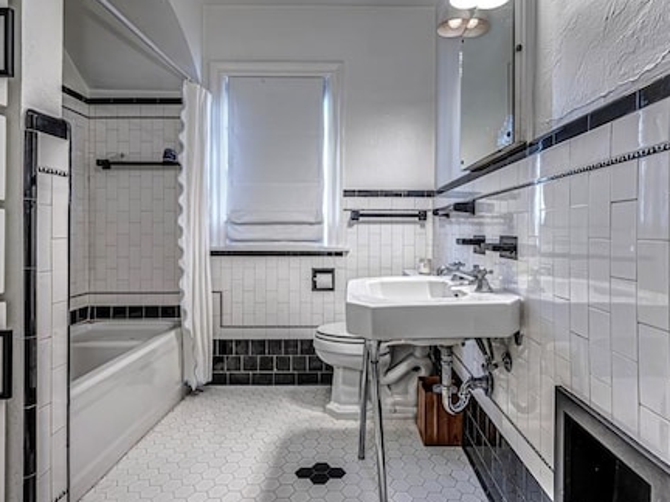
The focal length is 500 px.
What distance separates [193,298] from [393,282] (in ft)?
4.11

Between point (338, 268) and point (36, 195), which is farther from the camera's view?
point (338, 268)

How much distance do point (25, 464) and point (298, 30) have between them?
257 cm

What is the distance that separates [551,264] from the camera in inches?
48.9

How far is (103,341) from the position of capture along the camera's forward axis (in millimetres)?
3082

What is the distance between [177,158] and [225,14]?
0.93 m

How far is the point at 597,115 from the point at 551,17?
43 cm

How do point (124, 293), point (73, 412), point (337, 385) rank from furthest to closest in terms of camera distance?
point (124, 293) > point (337, 385) > point (73, 412)

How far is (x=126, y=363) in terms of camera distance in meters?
2.31

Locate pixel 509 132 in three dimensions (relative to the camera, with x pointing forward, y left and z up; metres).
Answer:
(1.45, -0.53, 0.36)

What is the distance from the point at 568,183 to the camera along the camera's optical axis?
1127 millimetres

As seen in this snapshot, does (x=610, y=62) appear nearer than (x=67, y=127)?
Yes

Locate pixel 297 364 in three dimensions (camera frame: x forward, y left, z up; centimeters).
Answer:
(310, 22, -68)

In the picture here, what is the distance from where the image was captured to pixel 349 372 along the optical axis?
8.55 feet

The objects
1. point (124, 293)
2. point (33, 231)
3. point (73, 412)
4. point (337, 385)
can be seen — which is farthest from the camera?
point (124, 293)

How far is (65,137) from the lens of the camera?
5.08 ft

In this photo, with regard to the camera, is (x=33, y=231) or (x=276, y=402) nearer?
(x=33, y=231)

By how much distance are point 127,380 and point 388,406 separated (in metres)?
1.22

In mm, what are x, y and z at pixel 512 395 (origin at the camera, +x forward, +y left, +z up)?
(1530, -552, -446)

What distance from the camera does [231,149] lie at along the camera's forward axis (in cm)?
310

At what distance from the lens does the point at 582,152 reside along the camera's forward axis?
1049 mm

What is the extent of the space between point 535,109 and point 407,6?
1.96m

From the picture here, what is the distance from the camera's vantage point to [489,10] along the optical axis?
1648 millimetres
